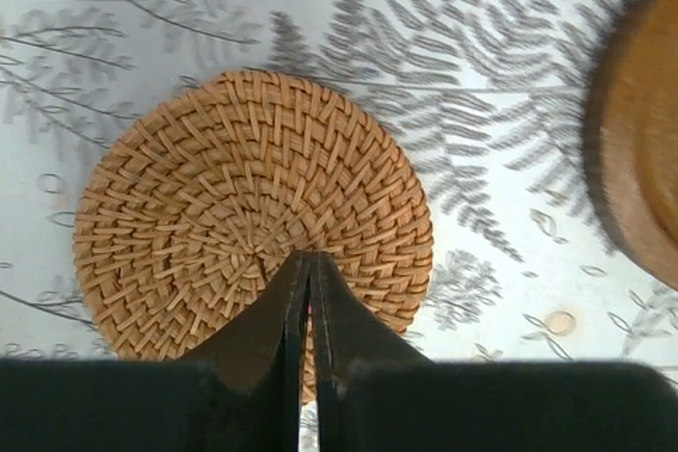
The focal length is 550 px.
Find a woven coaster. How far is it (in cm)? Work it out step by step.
Pixel: (249, 216)
Endpoints: (75, 227), (422, 192)
Size in pixels = √((422 - 75)² + (227 - 192)²) = 349 px
Actual size ≈ 9.2 cm
Depth = focal length × actual size / size in pixels = 550 × 9.2 / 349 = 14.5 cm
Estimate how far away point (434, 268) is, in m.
0.160
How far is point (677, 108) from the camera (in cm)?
14.2
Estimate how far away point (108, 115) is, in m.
0.145
